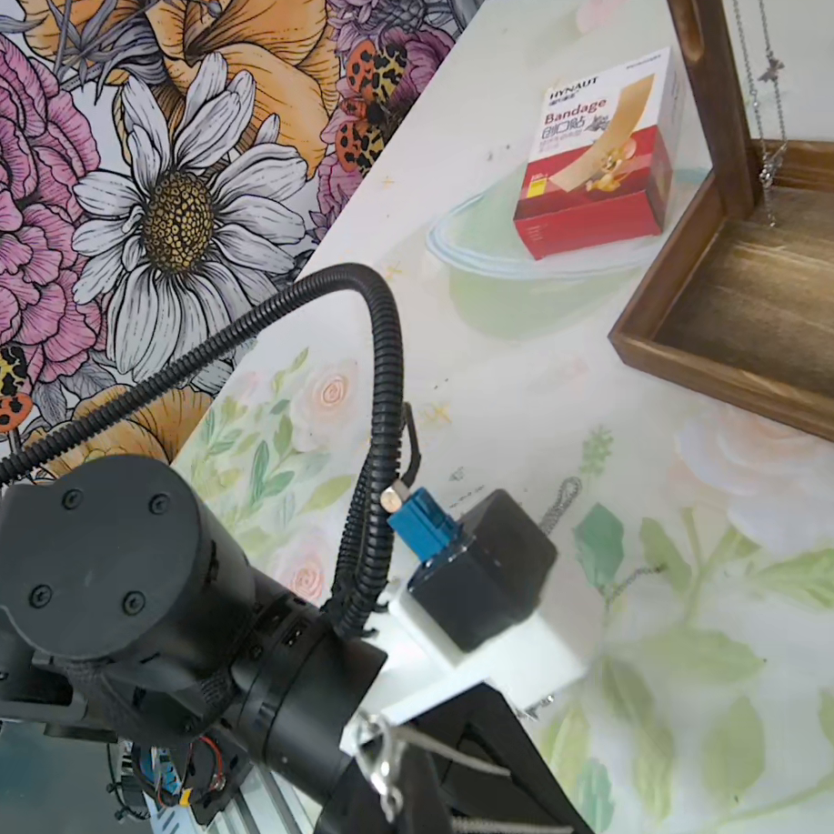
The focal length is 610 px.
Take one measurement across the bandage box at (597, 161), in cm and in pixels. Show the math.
True size ≈ 13.4 cm
Opposite edges: (580, 80), (614, 240)
Size in the image = √((614 - 580)² + (240 - 80)²) = 164 px
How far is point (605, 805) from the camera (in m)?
0.322
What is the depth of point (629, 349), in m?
0.399
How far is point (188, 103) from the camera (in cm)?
65.5
